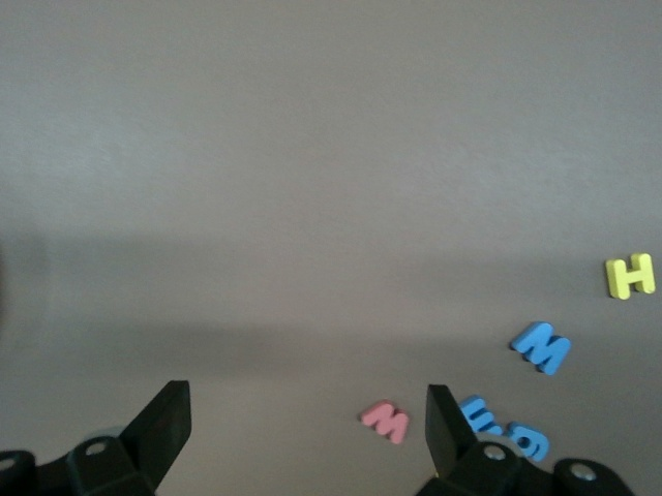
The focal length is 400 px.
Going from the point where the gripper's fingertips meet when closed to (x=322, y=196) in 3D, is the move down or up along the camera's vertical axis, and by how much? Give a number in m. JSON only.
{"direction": "up", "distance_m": 0.103}

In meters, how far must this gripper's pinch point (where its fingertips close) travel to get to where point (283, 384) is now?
0.155

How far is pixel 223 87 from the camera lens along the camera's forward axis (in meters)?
0.287

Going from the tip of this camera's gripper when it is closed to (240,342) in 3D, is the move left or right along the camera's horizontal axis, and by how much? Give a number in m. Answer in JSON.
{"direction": "left", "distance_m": 0.061}

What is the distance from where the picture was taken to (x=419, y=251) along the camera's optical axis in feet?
1.000

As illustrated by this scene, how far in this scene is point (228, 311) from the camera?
304 millimetres

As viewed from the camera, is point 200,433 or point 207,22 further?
point 200,433

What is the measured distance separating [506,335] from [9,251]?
38.1cm

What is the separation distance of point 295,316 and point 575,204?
0.761 ft

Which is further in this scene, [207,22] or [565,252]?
[565,252]

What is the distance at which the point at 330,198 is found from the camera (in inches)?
11.73

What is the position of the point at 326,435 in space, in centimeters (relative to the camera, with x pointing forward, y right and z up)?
(31.7, -0.6, -14.5)

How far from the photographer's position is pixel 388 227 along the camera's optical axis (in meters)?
0.302

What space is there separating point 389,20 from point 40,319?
0.340m

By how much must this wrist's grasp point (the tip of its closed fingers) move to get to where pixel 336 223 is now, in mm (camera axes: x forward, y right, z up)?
(136, 12, 84)

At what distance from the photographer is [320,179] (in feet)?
0.972

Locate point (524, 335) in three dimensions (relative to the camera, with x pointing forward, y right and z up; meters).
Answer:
(0.311, 0.149, -0.065)

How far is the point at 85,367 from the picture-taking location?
30.4cm

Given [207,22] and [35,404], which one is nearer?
[207,22]

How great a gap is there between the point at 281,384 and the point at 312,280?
0.281 feet

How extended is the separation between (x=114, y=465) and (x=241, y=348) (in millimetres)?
212

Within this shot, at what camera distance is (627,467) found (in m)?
0.329

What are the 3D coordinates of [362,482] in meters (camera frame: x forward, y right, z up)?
(0.322, 0.023, -0.186)

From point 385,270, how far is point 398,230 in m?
0.031

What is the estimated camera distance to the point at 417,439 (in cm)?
32.0
